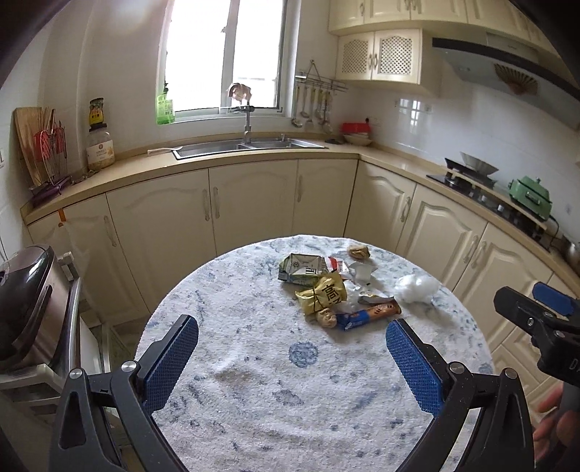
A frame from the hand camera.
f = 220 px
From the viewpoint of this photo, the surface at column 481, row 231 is 30.2 in away.
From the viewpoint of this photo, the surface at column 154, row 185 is 29.9 in away.
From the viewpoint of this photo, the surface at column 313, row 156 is 43.7 in away.
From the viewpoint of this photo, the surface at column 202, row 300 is 14.3 in away.
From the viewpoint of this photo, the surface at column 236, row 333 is 12.6 in away.
